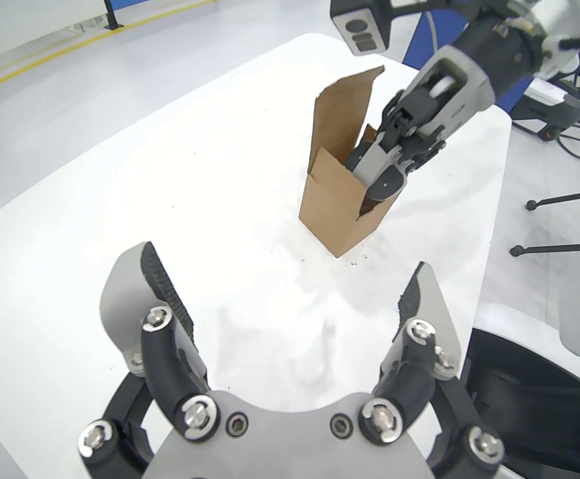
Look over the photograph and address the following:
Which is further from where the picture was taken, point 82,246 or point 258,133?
point 258,133

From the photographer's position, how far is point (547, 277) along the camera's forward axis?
1163 mm

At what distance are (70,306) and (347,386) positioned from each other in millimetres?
302

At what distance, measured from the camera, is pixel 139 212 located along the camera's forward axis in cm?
32.2

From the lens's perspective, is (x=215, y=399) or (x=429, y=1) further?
(x=429, y=1)

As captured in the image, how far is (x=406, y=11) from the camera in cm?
20.4

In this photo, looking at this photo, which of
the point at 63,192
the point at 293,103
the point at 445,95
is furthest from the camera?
the point at 293,103

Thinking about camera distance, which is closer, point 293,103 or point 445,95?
point 445,95

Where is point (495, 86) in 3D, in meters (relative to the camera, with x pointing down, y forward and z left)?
(-0.108, 0.168, -0.144)

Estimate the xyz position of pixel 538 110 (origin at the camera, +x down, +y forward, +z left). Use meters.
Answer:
(-0.998, 1.788, -1.912)

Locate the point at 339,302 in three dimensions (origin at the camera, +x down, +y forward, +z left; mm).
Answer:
(74, 284, -58)

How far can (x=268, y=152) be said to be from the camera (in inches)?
16.36

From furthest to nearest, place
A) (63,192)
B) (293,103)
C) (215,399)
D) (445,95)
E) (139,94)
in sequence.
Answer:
(139,94), (293,103), (63,192), (445,95), (215,399)

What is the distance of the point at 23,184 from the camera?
1152 mm

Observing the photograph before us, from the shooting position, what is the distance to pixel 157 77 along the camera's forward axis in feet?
5.816

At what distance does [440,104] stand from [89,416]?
382mm

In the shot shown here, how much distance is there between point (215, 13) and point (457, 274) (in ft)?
11.133

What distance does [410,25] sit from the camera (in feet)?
9.807

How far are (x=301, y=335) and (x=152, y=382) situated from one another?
8.43 inches

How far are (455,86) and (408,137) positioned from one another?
4.3 centimetres

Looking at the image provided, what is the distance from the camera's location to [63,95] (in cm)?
156.1

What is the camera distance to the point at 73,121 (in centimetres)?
142.8

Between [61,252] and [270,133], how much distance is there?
0.352 meters
